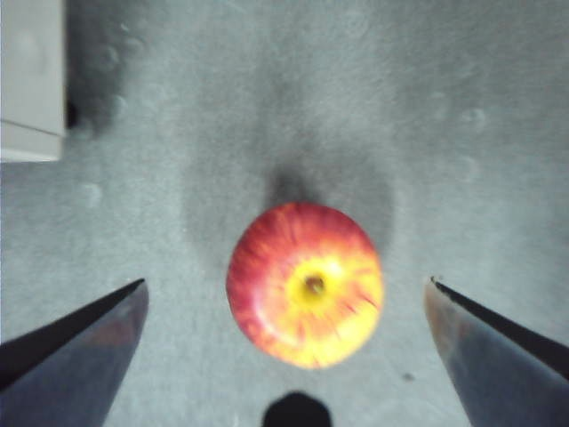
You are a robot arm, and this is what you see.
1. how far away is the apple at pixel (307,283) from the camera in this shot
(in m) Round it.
0.17 m
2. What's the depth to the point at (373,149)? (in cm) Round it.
23 cm
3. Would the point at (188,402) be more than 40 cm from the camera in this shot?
No
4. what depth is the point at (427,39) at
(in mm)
228 mm
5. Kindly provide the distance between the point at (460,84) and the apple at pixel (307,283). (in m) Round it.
0.15 m
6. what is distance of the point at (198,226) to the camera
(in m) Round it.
0.24 m
